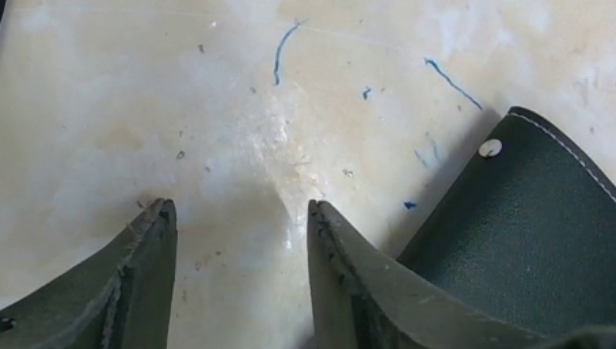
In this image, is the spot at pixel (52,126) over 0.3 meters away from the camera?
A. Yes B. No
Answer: B.
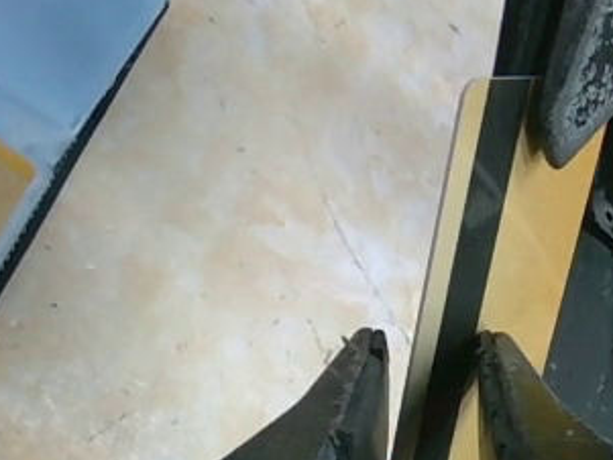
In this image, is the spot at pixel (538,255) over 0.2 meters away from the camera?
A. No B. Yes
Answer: A.
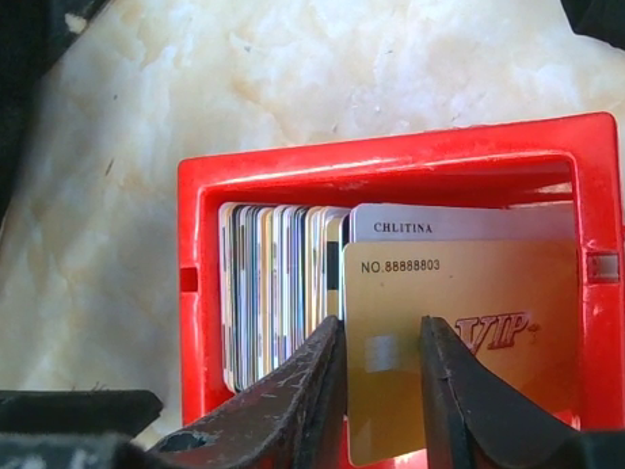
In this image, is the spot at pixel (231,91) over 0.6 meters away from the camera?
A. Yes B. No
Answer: B.
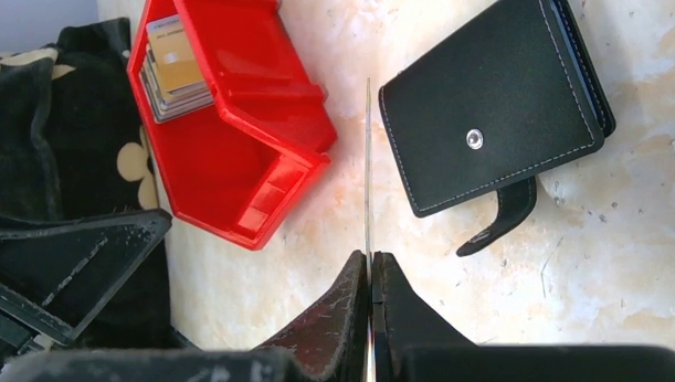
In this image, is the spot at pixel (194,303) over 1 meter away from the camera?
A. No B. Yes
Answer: A.
